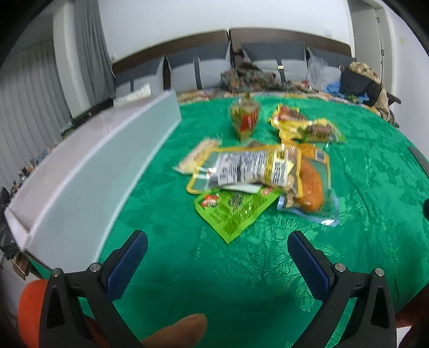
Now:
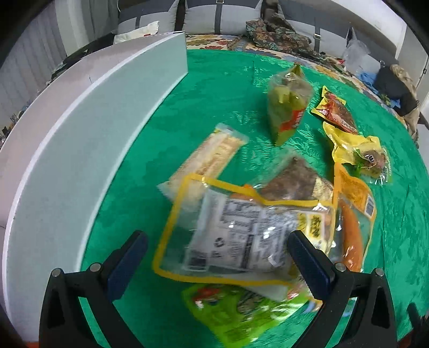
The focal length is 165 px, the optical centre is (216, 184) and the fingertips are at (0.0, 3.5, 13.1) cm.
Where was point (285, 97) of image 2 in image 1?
[236, 111]
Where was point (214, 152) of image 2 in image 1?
[203, 148]
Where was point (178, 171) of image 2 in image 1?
[183, 160]
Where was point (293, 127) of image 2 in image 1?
[249, 128]
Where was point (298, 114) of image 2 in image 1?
[247, 118]
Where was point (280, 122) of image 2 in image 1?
[238, 127]
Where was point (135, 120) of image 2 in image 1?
[150, 147]
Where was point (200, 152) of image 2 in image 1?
[195, 149]
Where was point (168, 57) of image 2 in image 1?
[168, 108]
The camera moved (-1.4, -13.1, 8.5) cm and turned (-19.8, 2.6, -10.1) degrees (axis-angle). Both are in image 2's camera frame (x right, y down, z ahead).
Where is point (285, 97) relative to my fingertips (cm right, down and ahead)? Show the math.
Match in image 1: (236, 111)
Lens distortion: significant, but it mostly cancels in the depth
With the camera's turn undone = (236, 111) rotated by (19.8, -2.6, 10.1) degrees = (254, 34)
Parallax in y = 34 - 97 = -63 px
Pixels from centre = 34 - 184 = -150 px
Depth = (focal length * move down - pixels from centre * move ahead) / parallax = (165 * (-13.1) - (-150) * 8.5) / (-63) = (-2161.5 - (-1275)) / (-63) = -886.5 / (-63) = 14.1 cm
Right of the camera: about 6.9 cm
Down from the camera: about -8.9 cm
From the fingertips = (right, down, depth) - fingertips = (6.9, -8.9, 14.1) - (0.0, 3.5, 13.1) = (6.9, -12.4, 1.0) cm
Between the fingers? no
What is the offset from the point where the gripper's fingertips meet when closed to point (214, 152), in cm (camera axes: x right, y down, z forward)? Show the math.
Match in image 1: (203, 148)
Lens distortion: small
With the camera's turn undone = (203, 148) rotated by (19.8, -2.6, 10.1) degrees = (206, 78)
Parallax in y = 78 - 152 = -74 px
Pixels from centre = 78 - 184 = -106 px
Depth = (focal length * move down - pixels from centre * move ahead) / parallax = (165 * (-13.1) - (-106) * 8.5) / (-74) = (-2161.5 - (-901)) / (-74) = -1260.5 / (-74) = 17.0 cm
Right of the camera = (x - centre x) * depth / focal length = (214 - 216) * 17.0 / 165 = -0.2 cm
Down from the camera = (y - centre y) * depth / focal length = (152 - 184) * 17.0 / 165 = -3.3 cm
From the fingertips = (right, down, depth) - fingertips = (-0.2, -3.3, 17.0) - (0.0, 3.5, 13.1) = (-0.2, -6.8, 3.9) cm
Between the fingers? no
